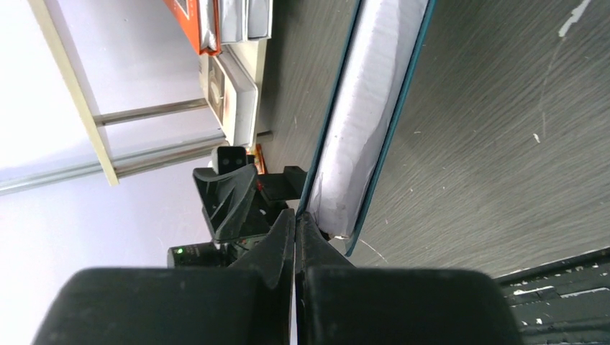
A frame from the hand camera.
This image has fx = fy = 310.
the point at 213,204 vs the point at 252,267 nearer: the point at 252,267
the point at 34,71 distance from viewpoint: 26 in
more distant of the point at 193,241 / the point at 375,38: the point at 193,241
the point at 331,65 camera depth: 18 in
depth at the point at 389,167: 17 in
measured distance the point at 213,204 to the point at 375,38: 9 in
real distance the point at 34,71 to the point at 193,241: 22 in
